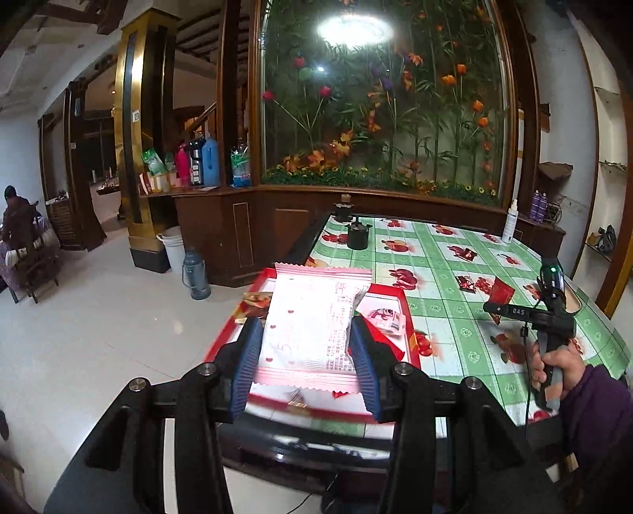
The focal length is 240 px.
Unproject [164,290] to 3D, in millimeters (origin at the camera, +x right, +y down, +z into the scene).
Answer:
(-1134, 252, 1742)

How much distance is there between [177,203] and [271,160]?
750 mm

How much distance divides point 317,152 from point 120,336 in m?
1.80

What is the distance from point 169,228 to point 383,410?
2340mm

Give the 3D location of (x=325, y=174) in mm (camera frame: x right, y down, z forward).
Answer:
(134, -551, 1524)

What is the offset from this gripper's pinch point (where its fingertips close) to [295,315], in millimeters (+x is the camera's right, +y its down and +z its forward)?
(-4, -7, -13)

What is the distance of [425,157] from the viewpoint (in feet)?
4.49

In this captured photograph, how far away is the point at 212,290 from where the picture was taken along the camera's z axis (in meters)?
1.76

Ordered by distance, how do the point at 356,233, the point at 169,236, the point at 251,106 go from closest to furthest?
1. the point at 356,233
2. the point at 251,106
3. the point at 169,236

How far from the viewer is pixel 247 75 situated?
1251mm

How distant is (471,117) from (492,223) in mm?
751

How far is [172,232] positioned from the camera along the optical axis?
1.90 metres

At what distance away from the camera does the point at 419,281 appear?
496 millimetres

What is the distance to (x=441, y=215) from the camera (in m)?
1.40

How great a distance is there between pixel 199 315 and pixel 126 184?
1400 mm

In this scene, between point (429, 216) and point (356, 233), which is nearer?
point (356, 233)

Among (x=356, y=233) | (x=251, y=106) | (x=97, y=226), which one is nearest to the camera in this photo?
(x=356, y=233)

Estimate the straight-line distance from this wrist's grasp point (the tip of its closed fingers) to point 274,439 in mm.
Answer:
175

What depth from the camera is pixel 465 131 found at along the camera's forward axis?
3.958 feet

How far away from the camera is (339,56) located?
3.723 feet

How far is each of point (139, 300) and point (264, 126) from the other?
5.272ft

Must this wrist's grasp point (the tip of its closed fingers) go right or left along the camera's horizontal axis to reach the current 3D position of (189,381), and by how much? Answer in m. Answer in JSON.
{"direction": "left", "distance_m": 0.037}

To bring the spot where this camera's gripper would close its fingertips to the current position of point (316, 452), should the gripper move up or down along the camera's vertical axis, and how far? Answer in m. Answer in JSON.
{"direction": "down", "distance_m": 0.163}

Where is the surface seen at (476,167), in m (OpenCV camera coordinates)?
(1.200, -0.640, 1.295)

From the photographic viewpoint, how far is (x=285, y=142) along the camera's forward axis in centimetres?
150.3

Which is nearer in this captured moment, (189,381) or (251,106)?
(189,381)
